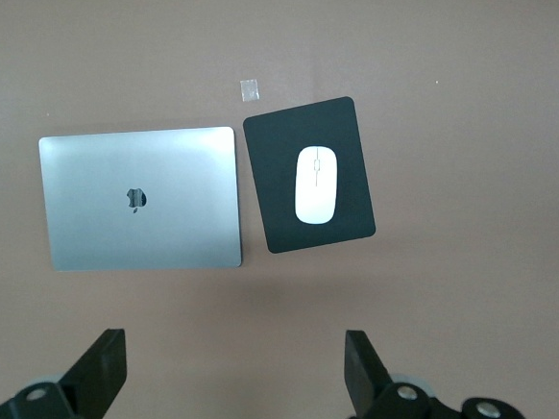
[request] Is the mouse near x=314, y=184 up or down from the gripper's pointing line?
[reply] Up.
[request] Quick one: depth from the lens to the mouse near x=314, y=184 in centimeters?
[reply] 54.8 cm.
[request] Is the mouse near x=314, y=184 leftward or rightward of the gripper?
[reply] Right.
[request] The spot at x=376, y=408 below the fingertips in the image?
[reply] Yes.
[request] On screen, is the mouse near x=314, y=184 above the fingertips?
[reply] Yes.
